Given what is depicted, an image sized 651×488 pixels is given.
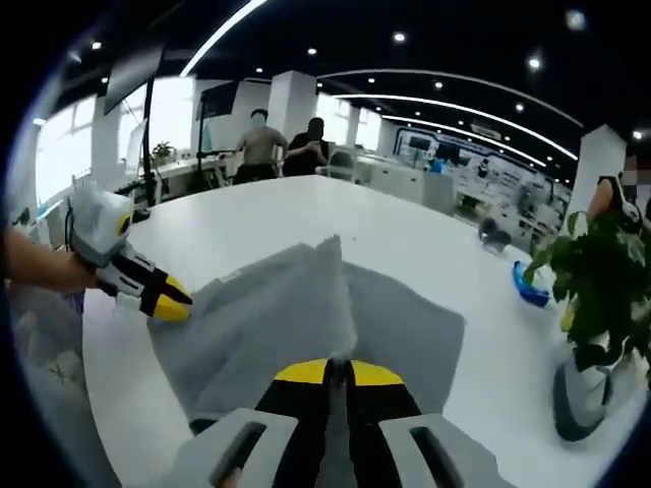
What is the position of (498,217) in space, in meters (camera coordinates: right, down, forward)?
(1.795, -0.454, 1.820)

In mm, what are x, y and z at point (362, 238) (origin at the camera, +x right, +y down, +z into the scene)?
(68, -49, 519)

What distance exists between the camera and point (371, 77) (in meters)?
3.203

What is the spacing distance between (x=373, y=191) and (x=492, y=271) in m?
0.727

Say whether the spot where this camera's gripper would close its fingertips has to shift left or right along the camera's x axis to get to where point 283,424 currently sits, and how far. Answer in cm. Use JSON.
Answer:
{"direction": "left", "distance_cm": 2.7}

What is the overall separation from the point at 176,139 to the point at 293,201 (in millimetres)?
3723

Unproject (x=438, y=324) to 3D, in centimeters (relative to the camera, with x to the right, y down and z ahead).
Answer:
(15.5, 9.9, 28.3)

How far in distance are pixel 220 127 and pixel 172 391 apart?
4421 millimetres

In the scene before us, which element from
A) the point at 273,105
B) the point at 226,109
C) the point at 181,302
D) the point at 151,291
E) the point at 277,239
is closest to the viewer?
the point at 151,291

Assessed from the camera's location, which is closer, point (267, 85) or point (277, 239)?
point (277, 239)

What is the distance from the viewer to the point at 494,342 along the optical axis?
25.1 centimetres

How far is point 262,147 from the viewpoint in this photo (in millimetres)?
2168

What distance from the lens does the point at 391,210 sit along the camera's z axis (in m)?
0.774

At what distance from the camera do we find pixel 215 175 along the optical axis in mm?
1893

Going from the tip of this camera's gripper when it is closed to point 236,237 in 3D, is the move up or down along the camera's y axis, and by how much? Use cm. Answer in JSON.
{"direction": "up", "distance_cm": 10.4}

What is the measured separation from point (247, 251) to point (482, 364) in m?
0.448

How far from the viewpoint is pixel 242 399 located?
0.503ft

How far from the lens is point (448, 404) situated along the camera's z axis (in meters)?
0.172

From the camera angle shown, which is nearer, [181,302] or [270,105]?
[181,302]

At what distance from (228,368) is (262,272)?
0.594ft

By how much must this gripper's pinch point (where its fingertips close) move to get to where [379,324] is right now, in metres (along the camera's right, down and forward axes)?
(0.049, 0.034, 0.147)

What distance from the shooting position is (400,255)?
0.464 m

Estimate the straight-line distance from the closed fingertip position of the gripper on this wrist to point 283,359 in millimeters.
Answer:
110

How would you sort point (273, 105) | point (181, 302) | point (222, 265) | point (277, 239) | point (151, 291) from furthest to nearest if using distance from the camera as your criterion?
point (273, 105)
point (277, 239)
point (222, 265)
point (181, 302)
point (151, 291)

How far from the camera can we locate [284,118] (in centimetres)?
316.6

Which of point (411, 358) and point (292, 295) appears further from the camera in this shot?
point (292, 295)

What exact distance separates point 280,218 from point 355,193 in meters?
0.482
